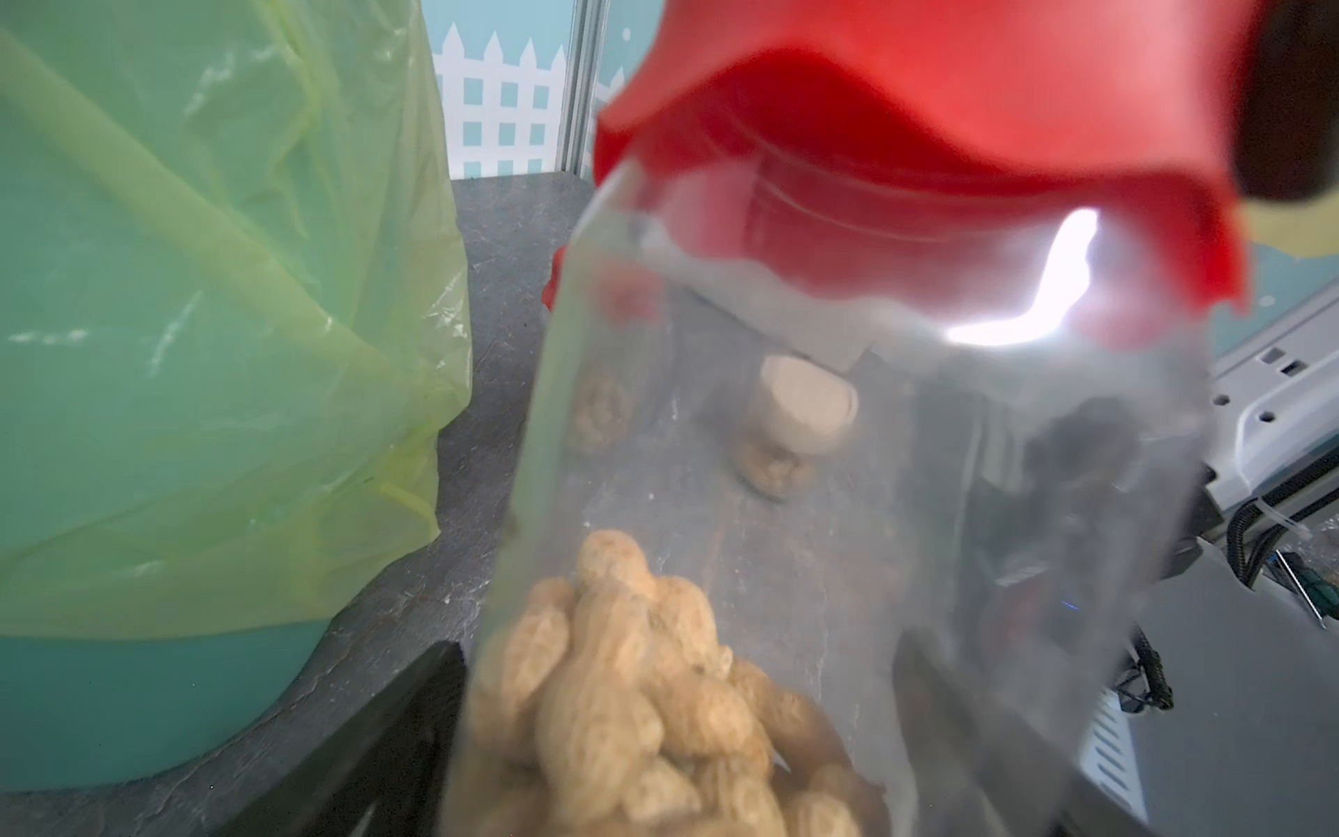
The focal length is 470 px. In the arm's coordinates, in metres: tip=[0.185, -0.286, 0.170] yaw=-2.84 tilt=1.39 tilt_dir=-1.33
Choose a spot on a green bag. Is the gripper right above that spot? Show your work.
Green bag: pixel (234, 303)
Going straight down, the gripper lands: below the image
Gap right in the image ~ -0.095 m
Gap up in the image ~ 0.035 m
Image right, in the arm's axes = (cos(yaw), sin(yaw)) = (cos(-2.84), sin(-2.84)) = (-0.955, -0.297)
Image up, in the arm's axes = (-sin(yaw), cos(yaw)) = (0.297, -0.955)
Move = gap right * image right + gap up * image up = -0.095 * (-0.955, -0.297) + 0.035 * (0.297, -0.955) = (0.101, -0.005) m
Target = tip + move = (0.185, -0.286) + (0.101, -0.005) = (0.286, -0.291) m
Distance to move = sqrt(0.101**2 + (-0.005)**2) = 0.101 m
Lined up (within 0.02 m)? 0.101 >= 0.02, so no
